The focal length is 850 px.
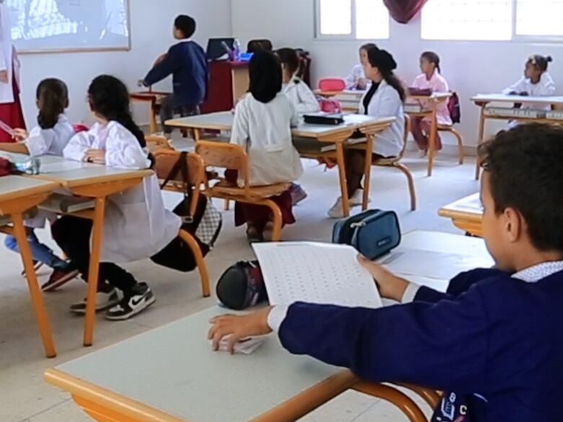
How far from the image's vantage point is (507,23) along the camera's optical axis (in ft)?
26.9

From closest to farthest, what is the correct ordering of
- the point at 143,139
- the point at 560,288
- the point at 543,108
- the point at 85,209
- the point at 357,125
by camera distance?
the point at 560,288, the point at 85,209, the point at 143,139, the point at 357,125, the point at 543,108

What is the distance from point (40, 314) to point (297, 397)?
218cm

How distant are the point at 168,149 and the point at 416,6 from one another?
504cm

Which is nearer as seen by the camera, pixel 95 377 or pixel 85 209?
pixel 95 377

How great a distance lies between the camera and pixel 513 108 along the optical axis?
7.09 meters

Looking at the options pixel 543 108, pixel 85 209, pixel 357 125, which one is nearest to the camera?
pixel 85 209

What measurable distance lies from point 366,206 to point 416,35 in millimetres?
3463

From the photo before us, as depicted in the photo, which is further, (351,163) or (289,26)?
(289,26)

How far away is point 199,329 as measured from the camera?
1.59 metres

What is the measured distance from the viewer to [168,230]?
377cm

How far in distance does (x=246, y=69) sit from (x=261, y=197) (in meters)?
4.62

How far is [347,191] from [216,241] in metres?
1.06

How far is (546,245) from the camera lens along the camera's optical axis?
1293 mm

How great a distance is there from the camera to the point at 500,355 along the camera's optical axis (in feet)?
3.92

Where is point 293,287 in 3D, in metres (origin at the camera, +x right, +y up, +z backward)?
(0.02, -0.13, -1.50)

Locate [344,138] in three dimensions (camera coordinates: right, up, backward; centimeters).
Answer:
(38, 45, -524)

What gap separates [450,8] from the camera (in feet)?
27.9

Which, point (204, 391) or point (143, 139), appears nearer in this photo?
point (204, 391)

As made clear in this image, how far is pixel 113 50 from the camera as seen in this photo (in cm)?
809

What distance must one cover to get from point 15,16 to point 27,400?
4964 millimetres

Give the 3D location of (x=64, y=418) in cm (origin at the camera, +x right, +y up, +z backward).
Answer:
(-72, -68, -278)

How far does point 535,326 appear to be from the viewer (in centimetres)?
119
